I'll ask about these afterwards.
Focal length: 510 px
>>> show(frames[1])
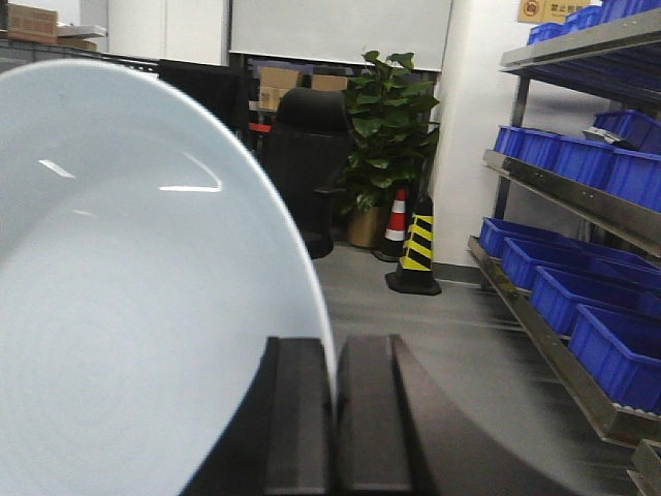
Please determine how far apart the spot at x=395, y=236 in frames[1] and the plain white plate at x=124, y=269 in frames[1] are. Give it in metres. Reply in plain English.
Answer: I get 3.39 metres.
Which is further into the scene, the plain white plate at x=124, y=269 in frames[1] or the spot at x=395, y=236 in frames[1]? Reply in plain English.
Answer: It's the spot at x=395, y=236 in frames[1].
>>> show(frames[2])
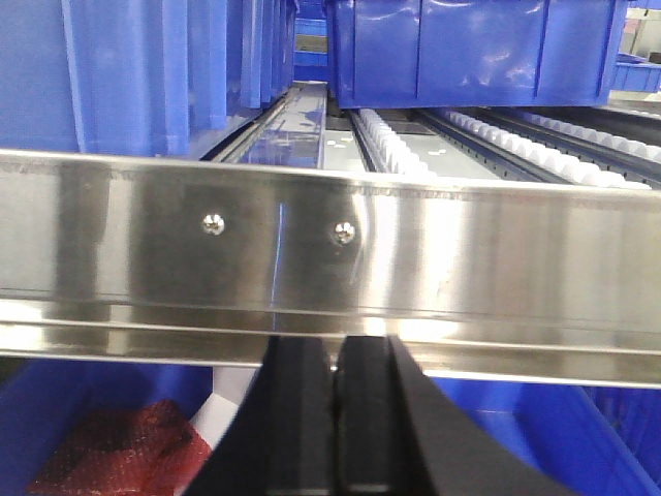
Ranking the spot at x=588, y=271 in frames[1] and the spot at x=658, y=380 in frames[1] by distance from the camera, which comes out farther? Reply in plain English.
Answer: The spot at x=588, y=271 in frames[1] is the more distant one.
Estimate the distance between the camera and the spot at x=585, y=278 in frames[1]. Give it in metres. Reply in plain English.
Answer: It's 2.09 metres away.
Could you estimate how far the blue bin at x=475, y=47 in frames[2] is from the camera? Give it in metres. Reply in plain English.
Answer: The camera is 0.77 metres from the blue bin at x=475, y=47 in frames[2].
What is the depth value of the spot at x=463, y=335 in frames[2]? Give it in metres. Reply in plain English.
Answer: Maybe 0.24 metres.
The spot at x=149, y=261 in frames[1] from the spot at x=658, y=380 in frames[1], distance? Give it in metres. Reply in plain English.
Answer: I'd say 1.63 metres.
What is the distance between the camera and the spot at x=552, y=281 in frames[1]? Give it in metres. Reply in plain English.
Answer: Maybe 2.00 metres.
